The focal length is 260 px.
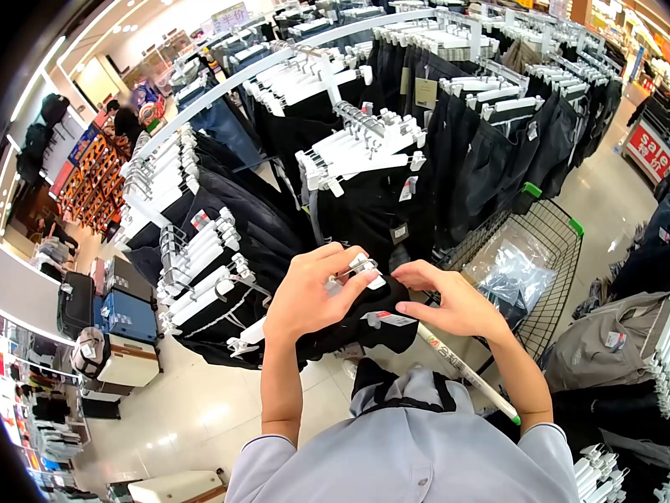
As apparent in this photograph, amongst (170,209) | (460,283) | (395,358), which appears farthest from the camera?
(395,358)

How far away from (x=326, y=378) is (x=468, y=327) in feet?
4.754

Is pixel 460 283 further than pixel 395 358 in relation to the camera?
No

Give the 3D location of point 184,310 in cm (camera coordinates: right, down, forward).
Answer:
(-37.2, 13.3, 53.6)

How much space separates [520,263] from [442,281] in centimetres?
99.9

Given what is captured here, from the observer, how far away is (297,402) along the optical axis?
1.212 feet

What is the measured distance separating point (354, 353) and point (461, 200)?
77.3 cm

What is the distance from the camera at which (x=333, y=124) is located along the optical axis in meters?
0.647

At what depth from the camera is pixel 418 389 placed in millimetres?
482

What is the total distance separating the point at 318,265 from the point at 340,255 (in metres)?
0.034

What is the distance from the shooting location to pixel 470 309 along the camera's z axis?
0.898ft

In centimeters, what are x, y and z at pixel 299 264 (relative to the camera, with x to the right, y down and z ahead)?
(-3.8, 1.4, 27.3)

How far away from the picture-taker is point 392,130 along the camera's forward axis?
61.8 centimetres

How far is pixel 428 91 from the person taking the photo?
0.742 meters

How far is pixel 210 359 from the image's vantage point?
2.195 ft

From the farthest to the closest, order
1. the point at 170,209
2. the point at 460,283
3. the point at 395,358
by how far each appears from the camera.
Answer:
the point at 395,358 → the point at 170,209 → the point at 460,283

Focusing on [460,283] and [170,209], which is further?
[170,209]

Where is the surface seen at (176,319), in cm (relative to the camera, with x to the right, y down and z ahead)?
(-40.1, 16.0, 53.5)

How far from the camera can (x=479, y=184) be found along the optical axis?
0.864 metres

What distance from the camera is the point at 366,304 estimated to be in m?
0.364

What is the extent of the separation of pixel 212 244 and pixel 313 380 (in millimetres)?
1294

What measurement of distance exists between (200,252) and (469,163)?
890mm
